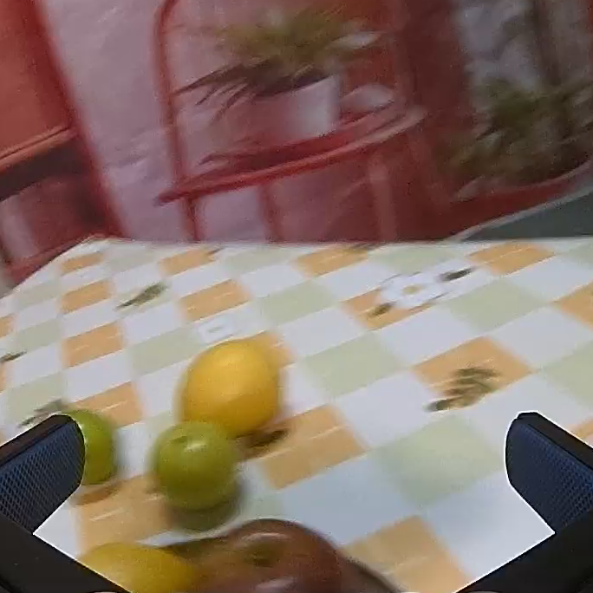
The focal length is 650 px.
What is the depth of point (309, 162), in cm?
104.1
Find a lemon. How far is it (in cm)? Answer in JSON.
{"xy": [231, 387], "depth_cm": 35.3}
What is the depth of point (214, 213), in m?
1.03
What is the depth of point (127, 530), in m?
0.32
